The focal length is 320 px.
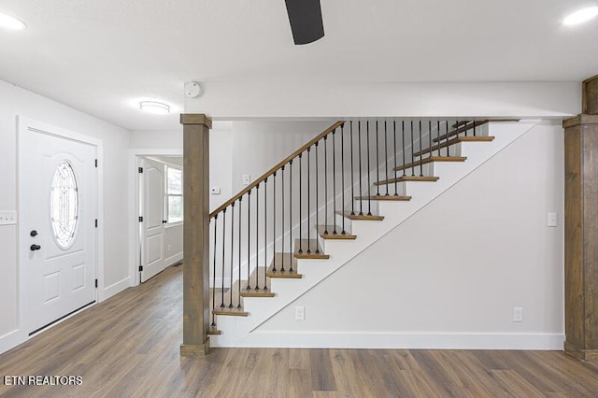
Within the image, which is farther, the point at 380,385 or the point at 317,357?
the point at 317,357

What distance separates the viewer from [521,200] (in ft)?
9.33

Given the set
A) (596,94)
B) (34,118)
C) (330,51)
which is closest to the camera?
(330,51)

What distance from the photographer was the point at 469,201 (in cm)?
287

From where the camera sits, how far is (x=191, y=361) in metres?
2.61

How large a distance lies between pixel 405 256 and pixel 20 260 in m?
3.50

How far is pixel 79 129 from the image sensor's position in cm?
369

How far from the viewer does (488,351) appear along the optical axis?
9.16 ft

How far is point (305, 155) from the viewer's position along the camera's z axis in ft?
13.4

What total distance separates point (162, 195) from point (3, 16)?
13.7 feet

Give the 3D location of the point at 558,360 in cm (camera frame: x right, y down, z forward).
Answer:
(215, 134, 263)

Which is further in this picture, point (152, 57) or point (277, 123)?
point (277, 123)

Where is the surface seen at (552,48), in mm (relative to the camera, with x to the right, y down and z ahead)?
(1684, -1002, 2107)

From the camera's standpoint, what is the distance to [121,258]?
14.8 ft

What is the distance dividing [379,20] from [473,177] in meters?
1.74

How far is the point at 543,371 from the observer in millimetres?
2461

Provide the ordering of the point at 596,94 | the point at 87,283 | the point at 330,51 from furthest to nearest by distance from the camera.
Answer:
the point at 87,283, the point at 596,94, the point at 330,51

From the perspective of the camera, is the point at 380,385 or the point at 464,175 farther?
the point at 464,175

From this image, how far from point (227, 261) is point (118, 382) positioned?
2.05m

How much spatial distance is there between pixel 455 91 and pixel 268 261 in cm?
279

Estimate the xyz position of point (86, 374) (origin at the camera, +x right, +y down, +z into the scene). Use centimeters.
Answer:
(-161, 133, 241)

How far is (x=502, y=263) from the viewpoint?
2.85m

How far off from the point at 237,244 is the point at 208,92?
2160 millimetres
